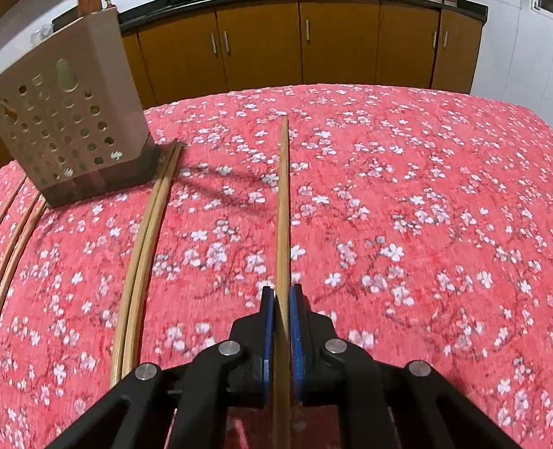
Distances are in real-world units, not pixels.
distance from the spot at pixel column 422, row 111 to the spot at pixel column 386, row 37 is roughly 121.7 cm
distance from the spot at pixel column 420, row 284 to the spot at pixel column 388, row 237 is roughly 3.5 cm
distance from the spot at pixel column 108, row 342 to the spot at pixel column 315, row 109 is roughly 27.2 cm
Between the spot at pixel column 388, row 237 and the spot at pixel column 386, row 37, the one that comes first in depth is the spot at pixel column 388, row 237.
Depth-wise, of the spot at pixel column 108, row 342 and the spot at pixel column 315, row 109, the nearer is the spot at pixel column 108, row 342.
Checking the spot at pixel column 420, row 284 against the spot at pixel column 422, row 111, the farther from the camera turns out to be the spot at pixel column 422, row 111.
The camera sees the spot at pixel column 155, row 242 at a depth of 16.1 cm.
